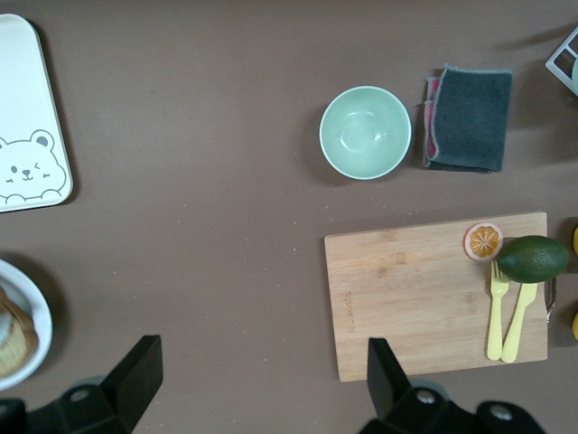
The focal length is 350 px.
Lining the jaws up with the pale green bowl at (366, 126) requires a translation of 120 mm to the right and 151 mm up.
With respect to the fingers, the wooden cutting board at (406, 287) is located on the right.
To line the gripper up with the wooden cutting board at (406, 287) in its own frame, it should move 190 mm to the right and 87 mm down.
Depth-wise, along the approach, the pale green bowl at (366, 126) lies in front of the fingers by 349 mm.
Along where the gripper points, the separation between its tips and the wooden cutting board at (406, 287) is 358 mm.
